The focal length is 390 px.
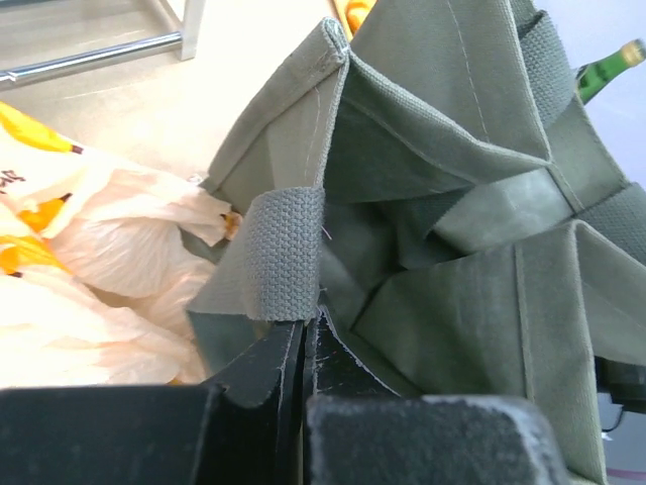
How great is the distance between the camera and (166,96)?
0.366 m

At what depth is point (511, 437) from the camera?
0.032 meters

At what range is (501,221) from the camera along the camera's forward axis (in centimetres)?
22.8

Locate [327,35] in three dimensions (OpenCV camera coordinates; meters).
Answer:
(-0.001, -0.065, 0.121)

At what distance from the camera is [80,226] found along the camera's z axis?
10.22 inches

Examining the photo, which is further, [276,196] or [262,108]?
[262,108]

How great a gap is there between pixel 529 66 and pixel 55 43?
0.372 meters

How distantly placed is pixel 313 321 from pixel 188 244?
21.9 cm

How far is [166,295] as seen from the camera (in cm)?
29.5

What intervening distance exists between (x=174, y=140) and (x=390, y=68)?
23.6 cm

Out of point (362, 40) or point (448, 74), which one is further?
point (362, 40)

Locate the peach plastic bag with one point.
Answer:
(92,254)

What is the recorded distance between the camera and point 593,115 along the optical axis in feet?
2.002

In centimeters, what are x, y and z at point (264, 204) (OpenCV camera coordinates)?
(-2.0, -1.2, 12.0)

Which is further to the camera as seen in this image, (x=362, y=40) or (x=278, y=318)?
(x=362, y=40)

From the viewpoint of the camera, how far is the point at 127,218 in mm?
273

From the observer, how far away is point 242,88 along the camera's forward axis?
1.334 ft

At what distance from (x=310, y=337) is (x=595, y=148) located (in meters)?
0.204
